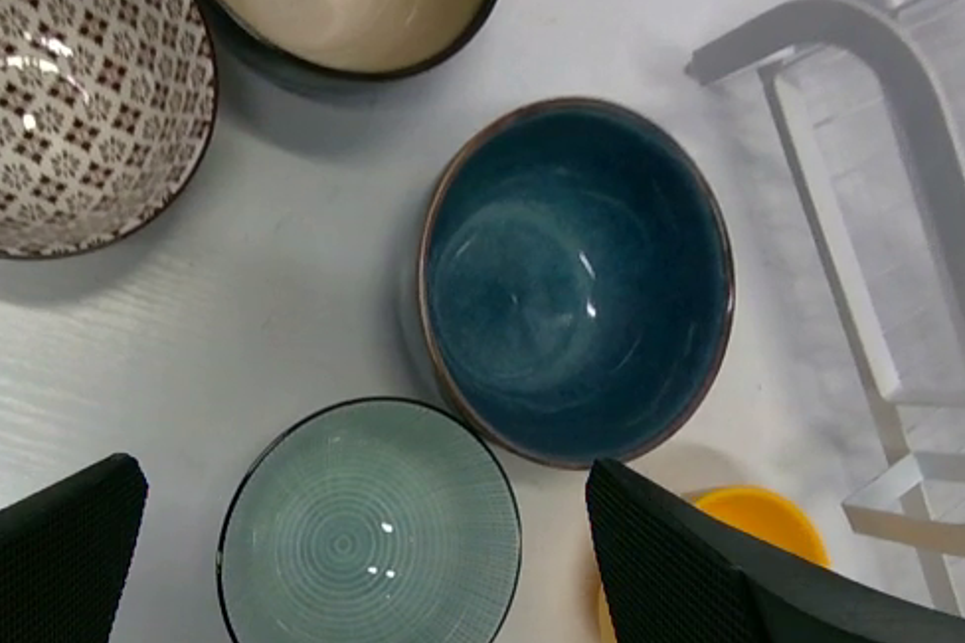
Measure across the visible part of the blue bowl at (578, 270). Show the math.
Real size ≈ 13.8 cm
Edges: (575, 99), (575, 467)
Size in pixels = 467 − 99 = 368 px
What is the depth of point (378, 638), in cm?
30.4
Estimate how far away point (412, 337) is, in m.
0.336
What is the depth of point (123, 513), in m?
0.140
